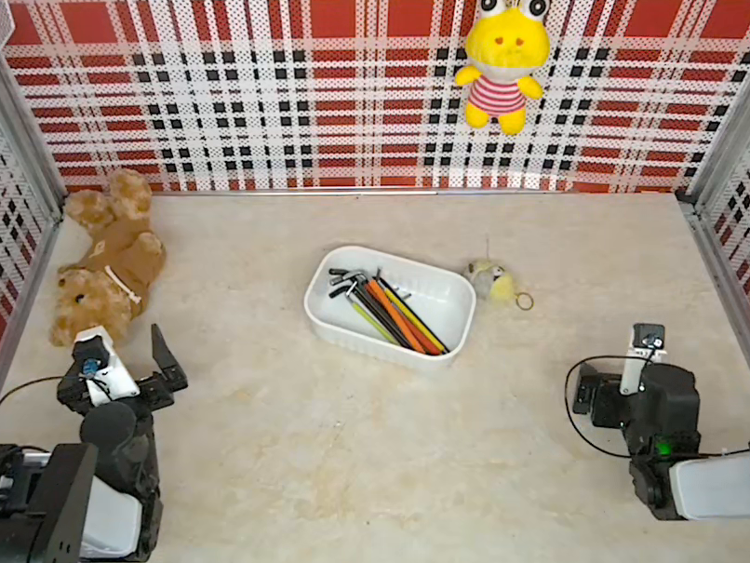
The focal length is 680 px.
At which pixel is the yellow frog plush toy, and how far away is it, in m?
(506, 41), 0.930 m
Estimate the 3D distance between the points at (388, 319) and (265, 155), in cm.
40.8
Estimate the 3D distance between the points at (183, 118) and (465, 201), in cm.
52.8
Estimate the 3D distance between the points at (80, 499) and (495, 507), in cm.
56.0
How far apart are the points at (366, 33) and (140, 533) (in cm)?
75.2
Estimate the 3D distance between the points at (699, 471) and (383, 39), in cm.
73.0
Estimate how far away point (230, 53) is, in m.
1.066
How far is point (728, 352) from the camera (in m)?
1.045
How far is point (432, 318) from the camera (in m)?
1.071
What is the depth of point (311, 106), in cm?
115.5
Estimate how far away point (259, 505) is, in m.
0.892
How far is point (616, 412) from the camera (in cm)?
85.3
